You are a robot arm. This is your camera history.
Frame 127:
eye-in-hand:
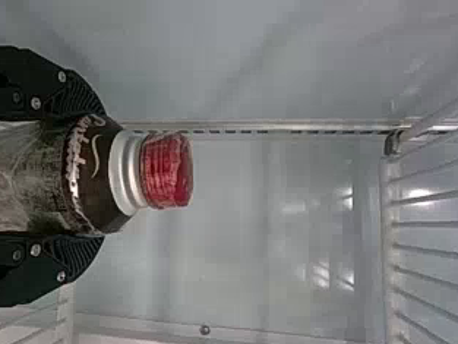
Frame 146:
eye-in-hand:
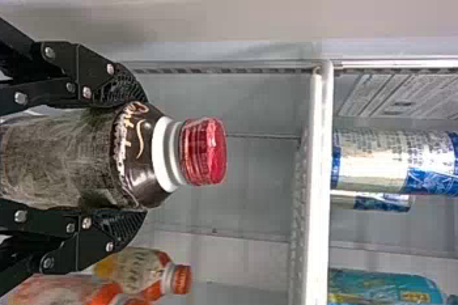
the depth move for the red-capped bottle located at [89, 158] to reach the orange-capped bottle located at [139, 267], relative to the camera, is farther
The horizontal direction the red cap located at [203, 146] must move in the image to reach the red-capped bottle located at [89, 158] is left.
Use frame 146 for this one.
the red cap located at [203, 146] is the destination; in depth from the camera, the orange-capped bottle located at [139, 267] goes closer
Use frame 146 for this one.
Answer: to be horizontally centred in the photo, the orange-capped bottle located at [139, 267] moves right.
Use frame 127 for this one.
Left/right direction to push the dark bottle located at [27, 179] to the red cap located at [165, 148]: right.
